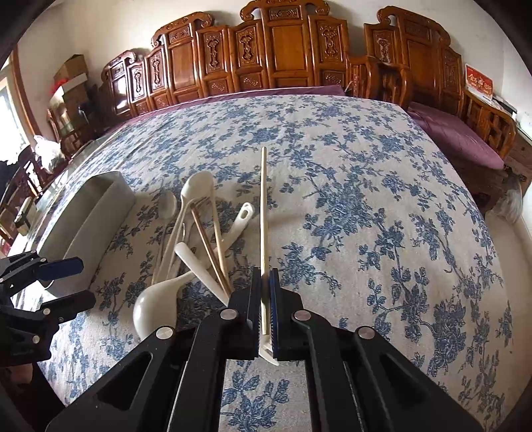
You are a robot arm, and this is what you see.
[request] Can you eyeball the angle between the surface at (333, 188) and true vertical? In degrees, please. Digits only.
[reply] 90
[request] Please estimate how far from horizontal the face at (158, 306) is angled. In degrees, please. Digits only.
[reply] 27
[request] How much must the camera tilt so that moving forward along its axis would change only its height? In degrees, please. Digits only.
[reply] 42
